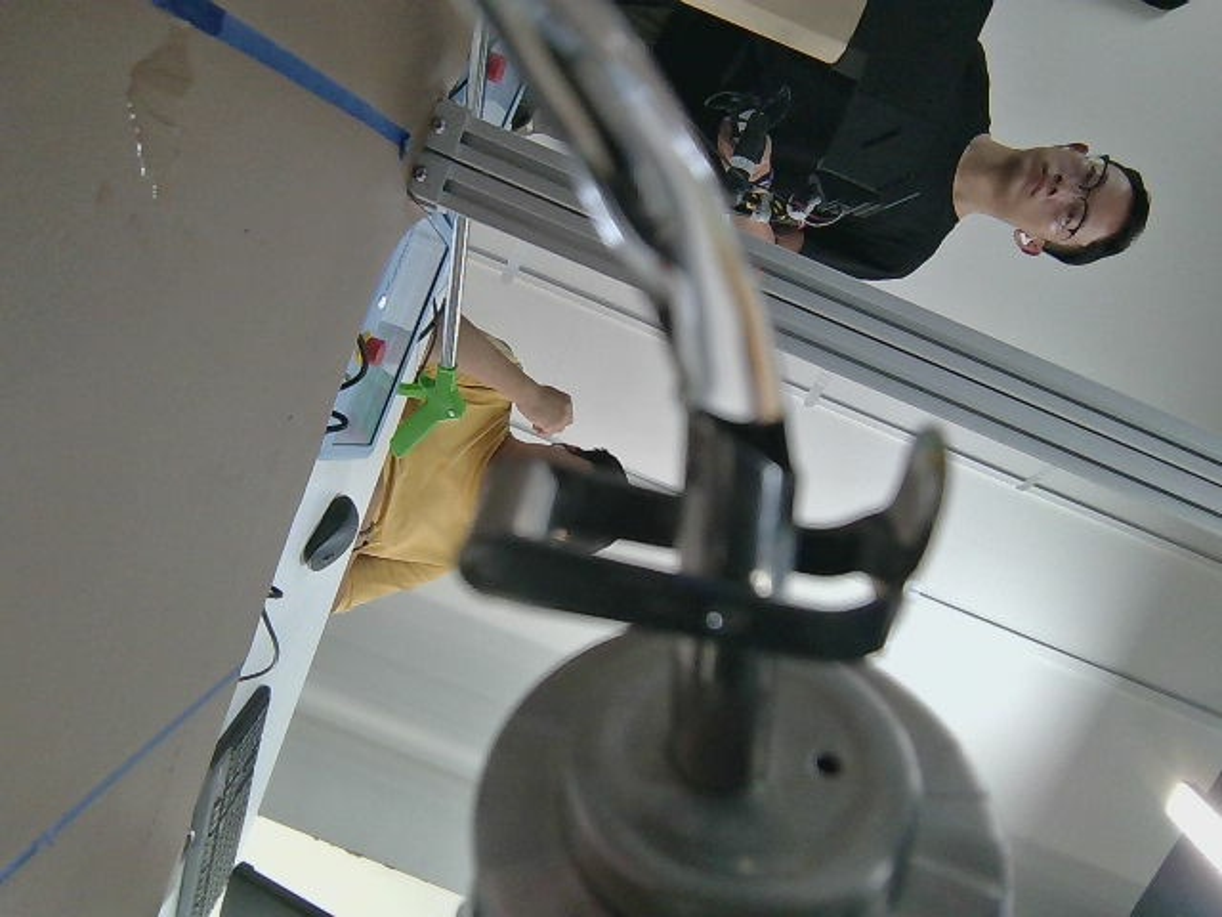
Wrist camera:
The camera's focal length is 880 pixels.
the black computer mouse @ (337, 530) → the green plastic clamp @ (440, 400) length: 22.5 centimeters.
